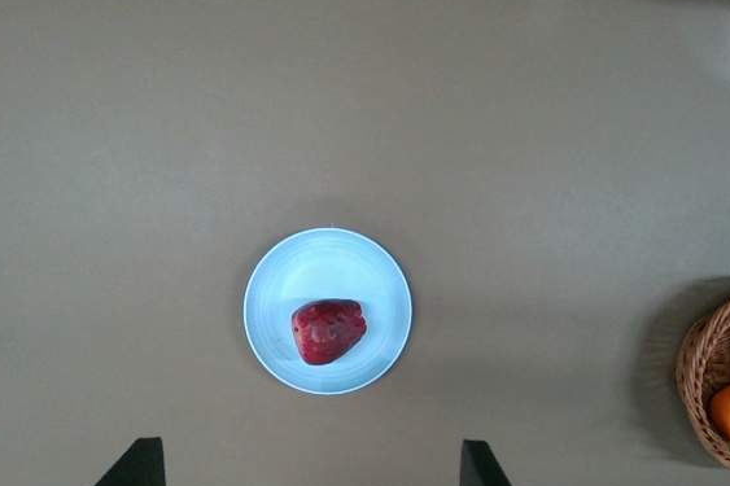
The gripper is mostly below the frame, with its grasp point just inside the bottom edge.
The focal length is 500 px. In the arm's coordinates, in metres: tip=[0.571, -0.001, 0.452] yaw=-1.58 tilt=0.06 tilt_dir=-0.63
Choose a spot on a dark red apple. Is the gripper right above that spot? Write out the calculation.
Dark red apple: pixel (329, 325)
Where the gripper would land: (322, 324)
Offset right in the image ≈ 0.009 m
Offset up in the image ≈ -0.002 m
Image right, in the arm's axes = (cos(yaw), sin(yaw)) = (cos(-1.58), sin(-1.58)) = (-0.009, -1.000)
Image up, in the arm's axes = (-sin(yaw), cos(yaw)) = (1.000, -0.009)
Move = offset right · image right + offset up · image up = 0.009 · (-0.009, -1.000) + (-0.002) · (1.000, -0.009) = (-0.002, -0.009) m
Target = tip + move = (0.571, -0.001) + (-0.002, -0.009) = (0.569, -0.010) m
Distance to move = √((-0.002)² + (-0.009)²) = 0.009 m
Lined up (within 0.02 m)? 0.009 < 0.02, so yes
